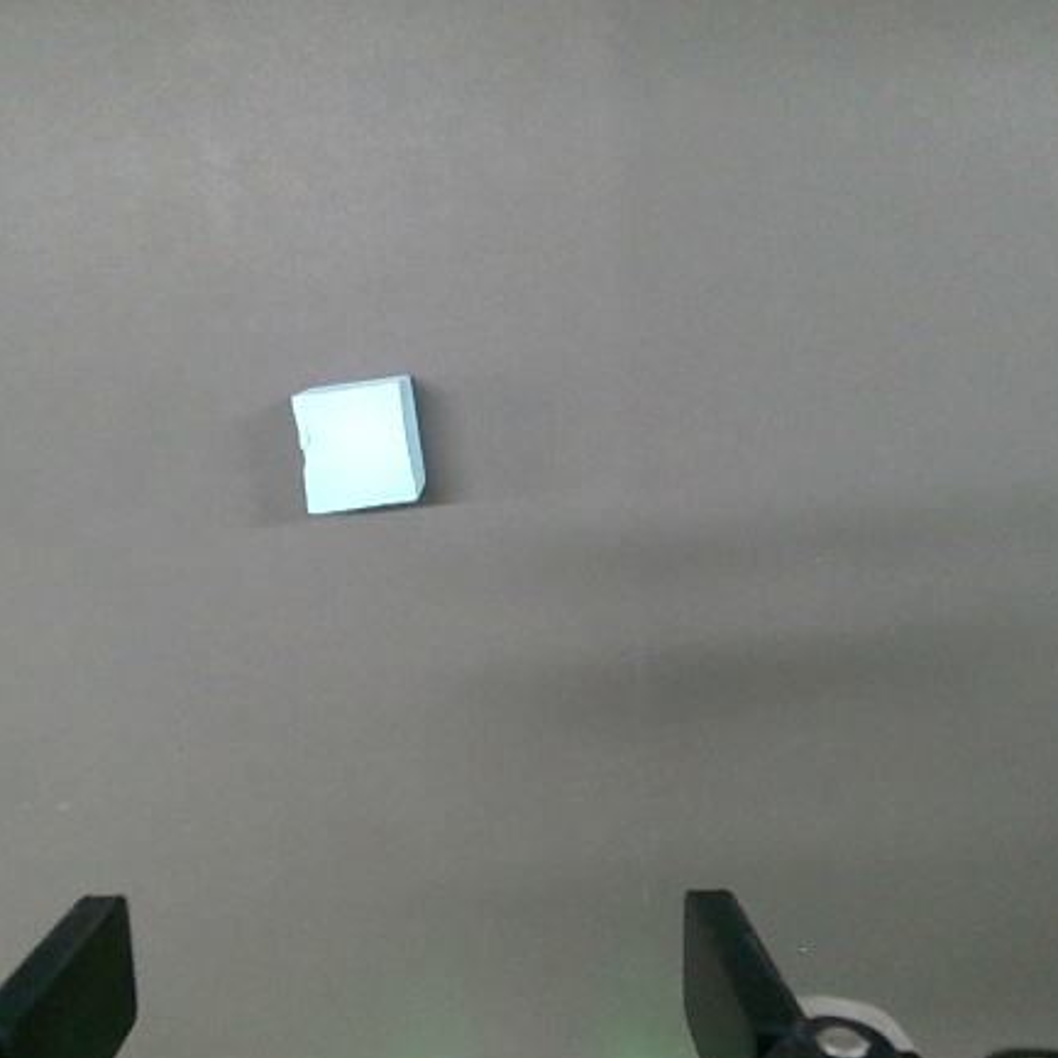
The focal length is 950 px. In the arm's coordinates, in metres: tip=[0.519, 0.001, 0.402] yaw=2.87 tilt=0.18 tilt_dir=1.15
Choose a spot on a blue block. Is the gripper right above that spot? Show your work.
Blue block: at (360, 443)
Spot straight below the gripper: (472, 517)
Offset right in the image ≈ -0.057 m
Offset up in the image ≈ 0.051 m
Image right, in the arm's axes = (cos(yaw), sin(yaw)) = (cos(2.87), sin(2.87)) = (-0.963, 0.268)
Image up, in the arm's axes = (-sin(yaw), cos(yaw)) = (-0.268, -0.963)
Move = offset right · image right + offset up · image up = -0.057 · (-0.963, 0.268) + 0.051 · (-0.268, -0.963) = (0.041, -0.064) m
New position = tip + move = (0.519, 0.001) + (0.041, -0.064) = (0.560, -0.063) m
Length of the move = √(0.041² + (-0.064)²) = 0.076 m
Lined up (within 0.02 m)? 0.076 ≥ 0.02, so no
